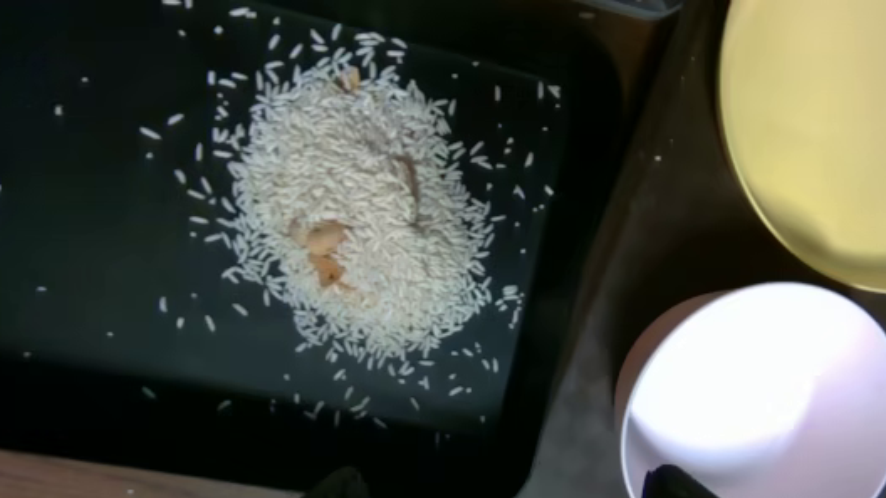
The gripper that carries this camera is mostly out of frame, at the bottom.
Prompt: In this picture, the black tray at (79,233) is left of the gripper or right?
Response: Left

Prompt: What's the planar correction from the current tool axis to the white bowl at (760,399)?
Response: 12.5 cm to the right; 8.5 cm down

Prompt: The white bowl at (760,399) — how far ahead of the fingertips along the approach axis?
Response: 14.4 cm

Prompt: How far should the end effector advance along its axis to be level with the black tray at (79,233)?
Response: 13.3 cm

